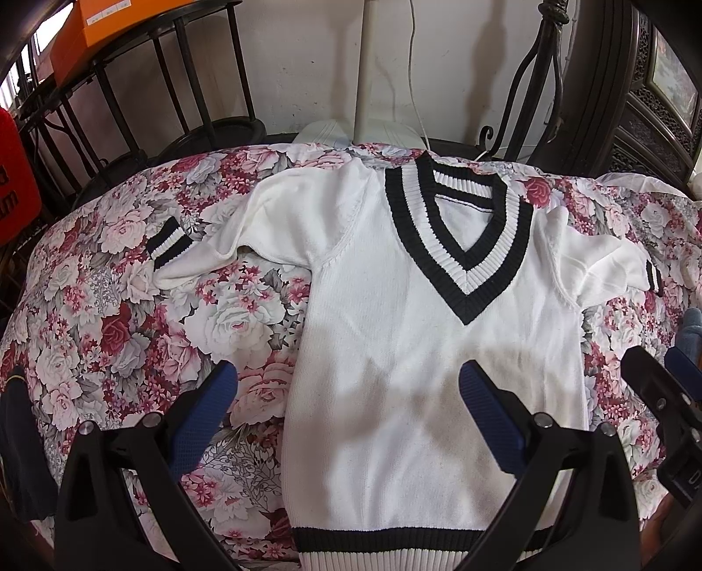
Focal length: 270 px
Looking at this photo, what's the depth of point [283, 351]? The depth is 26.9 cm.
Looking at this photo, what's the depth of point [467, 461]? The depth is 20.1 cm.
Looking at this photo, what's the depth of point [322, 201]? The depth is 33.5 cm.
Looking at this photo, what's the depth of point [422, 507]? The depth is 18.3 cm.
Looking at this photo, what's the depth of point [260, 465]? The depth is 20.9 cm.
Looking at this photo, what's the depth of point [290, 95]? The depth is 76.3 cm.
